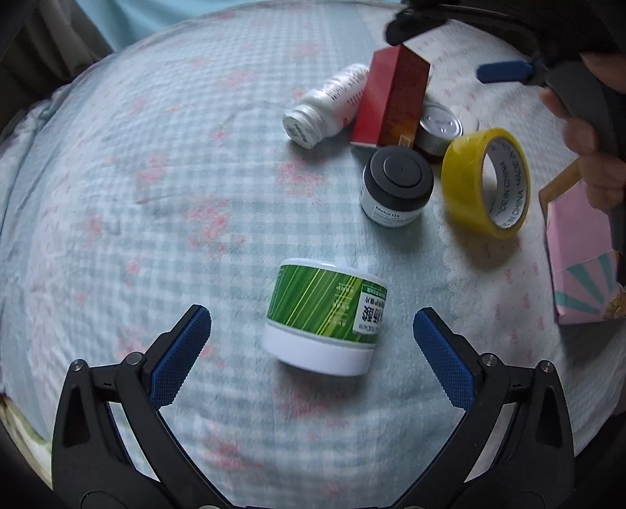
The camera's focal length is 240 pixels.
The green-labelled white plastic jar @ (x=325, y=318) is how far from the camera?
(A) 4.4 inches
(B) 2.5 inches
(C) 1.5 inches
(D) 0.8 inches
(A) 4.4 inches
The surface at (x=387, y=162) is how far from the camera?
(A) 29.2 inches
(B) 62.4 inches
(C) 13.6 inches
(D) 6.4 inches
(D) 6.4 inches
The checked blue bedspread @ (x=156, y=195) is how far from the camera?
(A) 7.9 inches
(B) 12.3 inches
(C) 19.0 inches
(A) 7.9 inches
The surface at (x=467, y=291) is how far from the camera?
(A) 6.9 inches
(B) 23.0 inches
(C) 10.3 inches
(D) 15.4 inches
(A) 6.9 inches
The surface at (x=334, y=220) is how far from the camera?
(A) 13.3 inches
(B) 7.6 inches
(B) 7.6 inches
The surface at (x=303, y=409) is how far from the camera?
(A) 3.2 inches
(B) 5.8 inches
(B) 5.8 inches
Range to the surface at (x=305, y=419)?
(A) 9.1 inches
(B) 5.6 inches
(B) 5.6 inches
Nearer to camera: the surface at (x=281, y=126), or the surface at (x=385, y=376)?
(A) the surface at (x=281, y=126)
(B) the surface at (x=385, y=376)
(B) the surface at (x=385, y=376)
